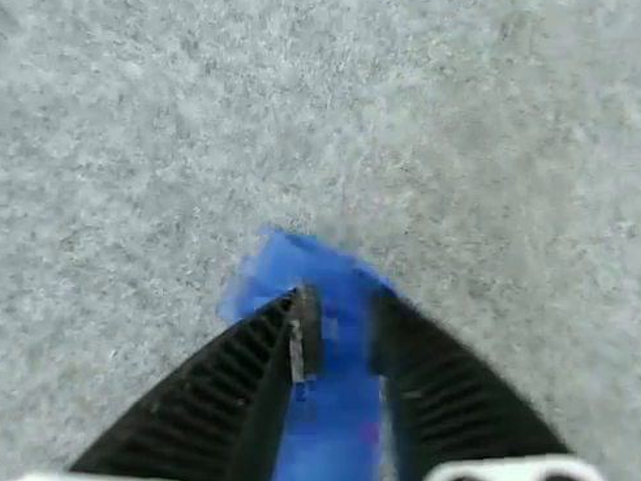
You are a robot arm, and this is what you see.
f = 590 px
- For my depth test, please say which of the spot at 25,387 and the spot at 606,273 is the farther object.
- the spot at 606,273
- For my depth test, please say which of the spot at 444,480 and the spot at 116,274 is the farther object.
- the spot at 116,274
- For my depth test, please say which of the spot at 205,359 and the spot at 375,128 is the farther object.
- the spot at 375,128
